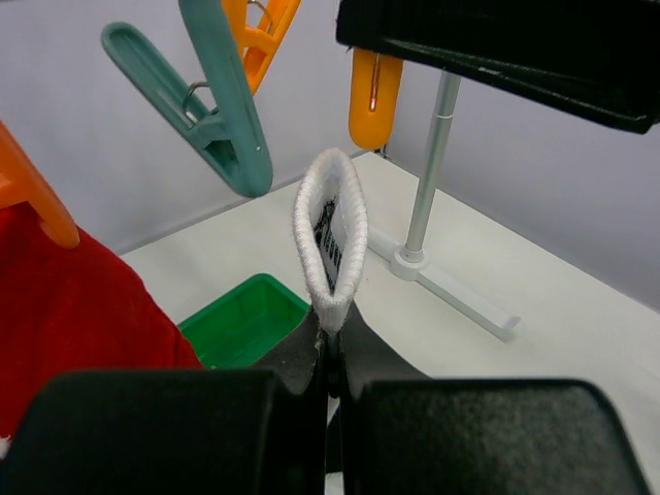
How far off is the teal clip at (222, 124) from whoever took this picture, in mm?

Approximately 109 mm.

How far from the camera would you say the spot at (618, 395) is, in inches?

Approximately 19.2 in.

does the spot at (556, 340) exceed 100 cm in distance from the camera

No.

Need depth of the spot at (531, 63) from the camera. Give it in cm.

Approximately 9.9 cm.

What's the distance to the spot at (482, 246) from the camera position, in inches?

Approximately 26.8 in.

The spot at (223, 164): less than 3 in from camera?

No.

